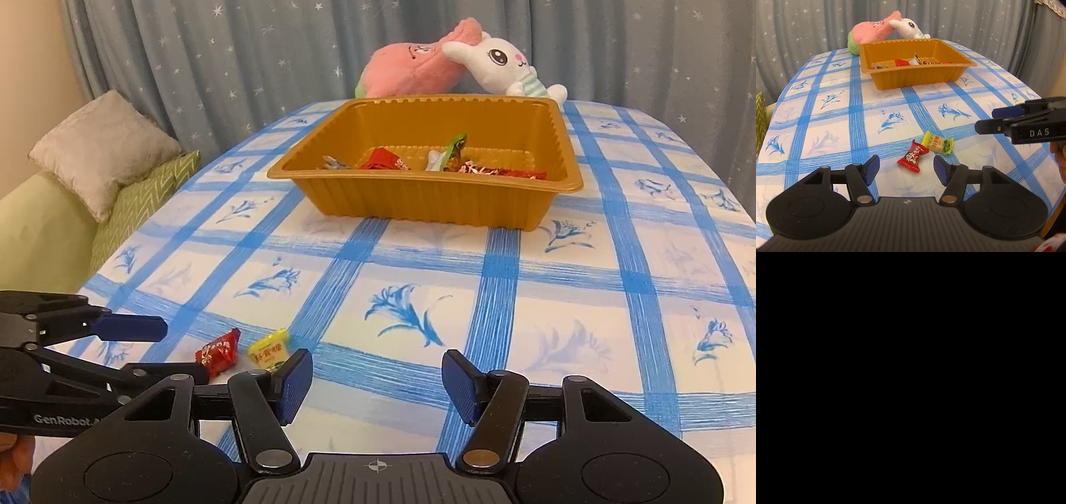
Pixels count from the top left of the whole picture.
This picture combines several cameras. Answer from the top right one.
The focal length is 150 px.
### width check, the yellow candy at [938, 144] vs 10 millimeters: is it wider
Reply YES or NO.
YES

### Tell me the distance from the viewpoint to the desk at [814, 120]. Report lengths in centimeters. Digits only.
23.8

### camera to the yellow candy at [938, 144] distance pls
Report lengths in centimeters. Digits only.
19.6

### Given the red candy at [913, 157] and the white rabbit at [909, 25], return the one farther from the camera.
white rabbit

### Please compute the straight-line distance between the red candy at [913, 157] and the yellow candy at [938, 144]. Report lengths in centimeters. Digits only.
4.3

